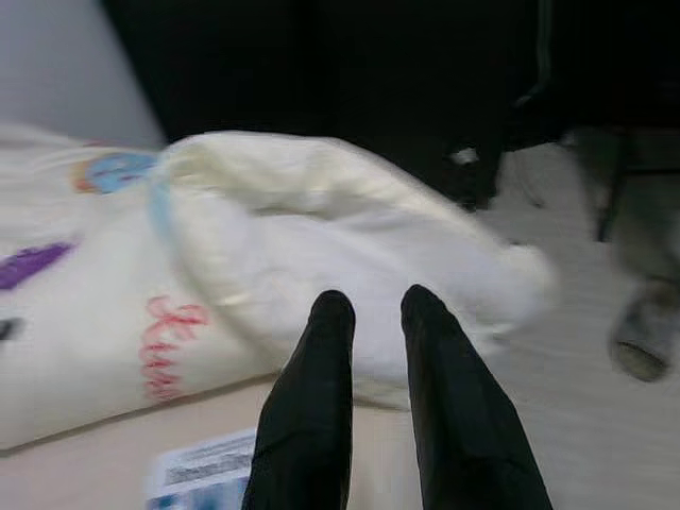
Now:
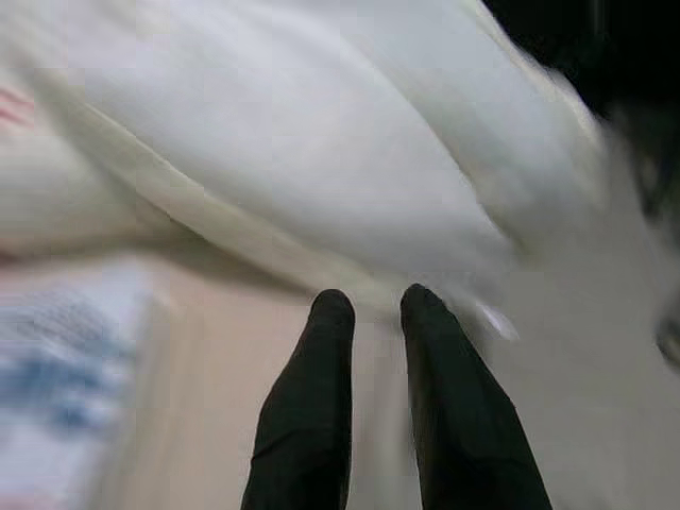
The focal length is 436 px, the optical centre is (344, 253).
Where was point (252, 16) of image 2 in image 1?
[314, 247]
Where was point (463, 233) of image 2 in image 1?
hidden
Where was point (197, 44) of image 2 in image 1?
[290, 282]
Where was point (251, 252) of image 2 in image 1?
hidden
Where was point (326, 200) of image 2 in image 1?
[377, 364]
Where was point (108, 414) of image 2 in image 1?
out of view
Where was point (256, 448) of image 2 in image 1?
on the gripper
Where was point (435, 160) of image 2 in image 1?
hidden
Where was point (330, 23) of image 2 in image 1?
[363, 244]
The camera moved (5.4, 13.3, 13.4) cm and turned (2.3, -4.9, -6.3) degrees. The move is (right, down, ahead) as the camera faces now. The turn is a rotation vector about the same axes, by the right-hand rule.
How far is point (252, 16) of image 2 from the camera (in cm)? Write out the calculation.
Same point in image 1: (314, 247)
Lens distortion: small
Corrected for the turn = (314, 247) rotated by (-2.3, 4.9, 6.3) degrees = (351, 263)
Disparity in y = 263 - 16 = 247 px
Pixels from centre = 263 - 253 = 10 px
Depth = (focal length * move down - pixels from centre * move ahead) / disparity = (436 * 13.3 - 10 * 13.4) / 247 = (5798.8 - 134) / 247 = 5664.8 / 247 = 22.9 cm
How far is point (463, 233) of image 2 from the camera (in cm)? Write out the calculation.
Same point in image 1: hidden, so can't triangulate
Depth by eye ~ 23.5 cm
